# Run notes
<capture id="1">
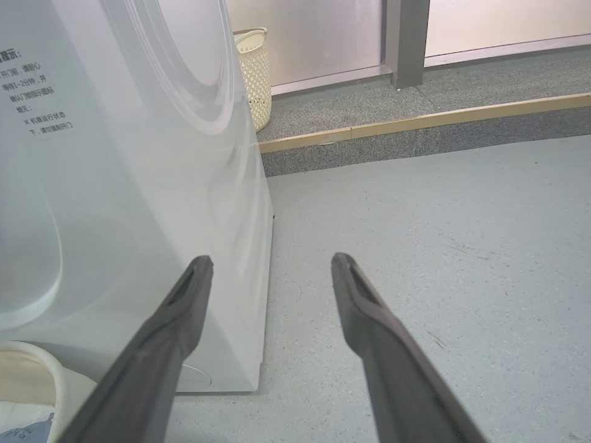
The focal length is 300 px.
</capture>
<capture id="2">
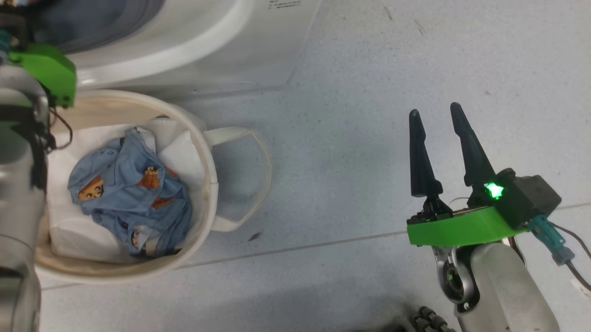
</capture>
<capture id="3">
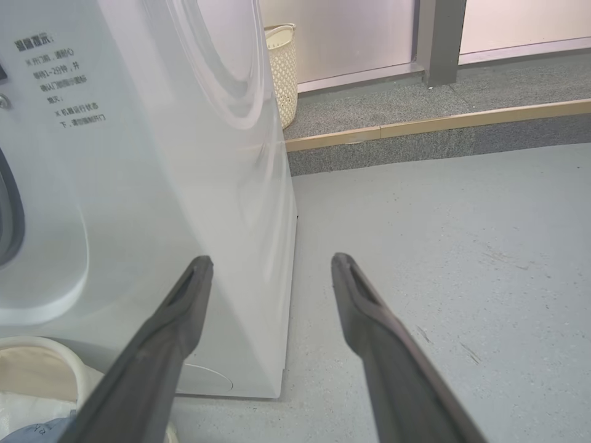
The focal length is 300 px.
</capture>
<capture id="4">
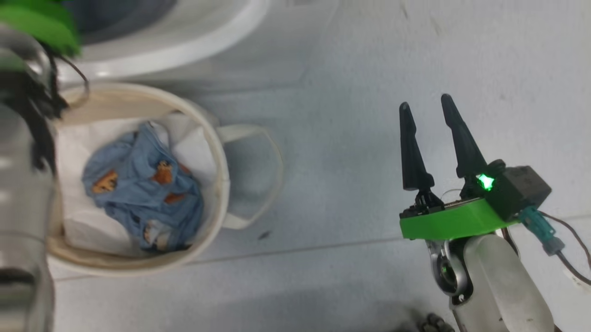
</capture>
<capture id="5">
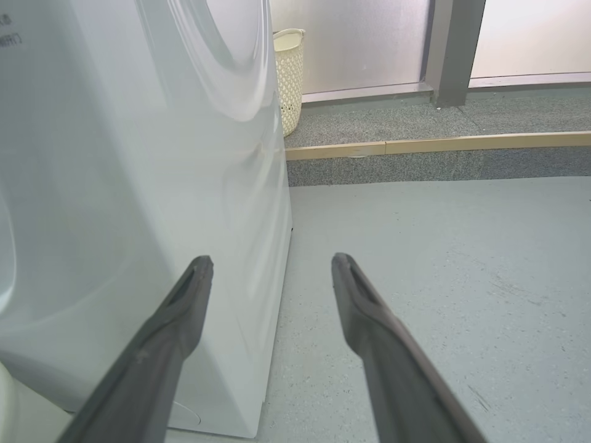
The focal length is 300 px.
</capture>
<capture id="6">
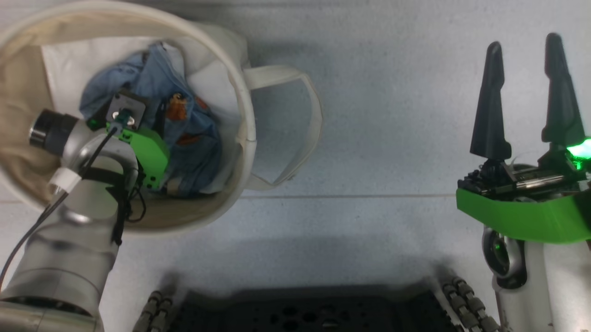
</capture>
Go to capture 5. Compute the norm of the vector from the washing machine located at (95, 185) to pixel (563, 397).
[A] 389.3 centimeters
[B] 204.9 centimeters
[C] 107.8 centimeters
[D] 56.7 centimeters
D
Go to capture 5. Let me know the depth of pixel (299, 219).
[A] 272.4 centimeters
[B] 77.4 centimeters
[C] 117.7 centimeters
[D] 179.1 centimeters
B
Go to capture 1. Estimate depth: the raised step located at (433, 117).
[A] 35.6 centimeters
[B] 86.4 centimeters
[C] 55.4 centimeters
B
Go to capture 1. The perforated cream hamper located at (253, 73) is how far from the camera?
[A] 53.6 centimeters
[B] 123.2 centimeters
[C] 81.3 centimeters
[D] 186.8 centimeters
C
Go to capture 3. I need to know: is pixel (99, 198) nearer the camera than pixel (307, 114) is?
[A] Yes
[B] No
A
